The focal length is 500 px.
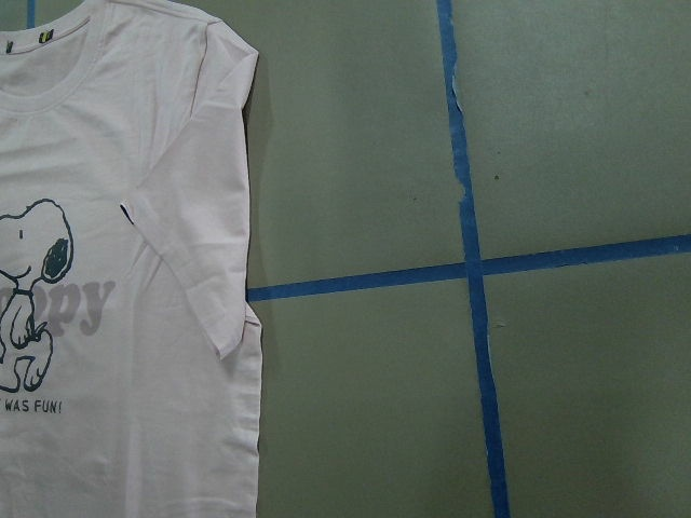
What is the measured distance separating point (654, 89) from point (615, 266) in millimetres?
110

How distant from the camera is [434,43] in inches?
13.77

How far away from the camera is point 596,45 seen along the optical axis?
1.029 feet

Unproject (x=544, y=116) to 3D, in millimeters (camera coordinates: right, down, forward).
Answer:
(126, -90, 319)

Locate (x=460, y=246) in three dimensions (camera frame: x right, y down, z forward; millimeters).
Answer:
(74, -7, 326)

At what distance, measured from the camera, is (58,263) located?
440 mm

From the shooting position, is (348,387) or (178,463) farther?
(178,463)

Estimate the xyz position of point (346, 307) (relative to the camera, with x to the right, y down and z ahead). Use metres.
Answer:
(-0.001, 0.035, 0.347)

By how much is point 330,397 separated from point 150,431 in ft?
0.502

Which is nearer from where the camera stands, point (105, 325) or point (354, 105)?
point (354, 105)

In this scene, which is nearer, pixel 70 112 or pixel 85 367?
pixel 85 367

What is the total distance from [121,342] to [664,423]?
1.260 feet

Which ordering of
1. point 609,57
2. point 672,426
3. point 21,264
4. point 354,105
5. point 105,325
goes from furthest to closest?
1. point 21,264
2. point 105,325
3. point 354,105
4. point 609,57
5. point 672,426

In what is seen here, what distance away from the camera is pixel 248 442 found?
358 millimetres

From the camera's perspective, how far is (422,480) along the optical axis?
31.6cm

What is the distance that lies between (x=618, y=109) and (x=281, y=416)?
0.298 m

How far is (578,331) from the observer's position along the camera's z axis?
11.69 inches

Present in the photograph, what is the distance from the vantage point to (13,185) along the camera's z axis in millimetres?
472

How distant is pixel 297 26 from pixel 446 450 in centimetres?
32.7

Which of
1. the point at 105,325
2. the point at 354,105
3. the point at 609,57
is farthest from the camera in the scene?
the point at 105,325

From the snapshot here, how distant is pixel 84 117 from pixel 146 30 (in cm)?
9.6

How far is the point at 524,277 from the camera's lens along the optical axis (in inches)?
12.24

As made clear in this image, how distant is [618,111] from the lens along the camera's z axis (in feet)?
0.999
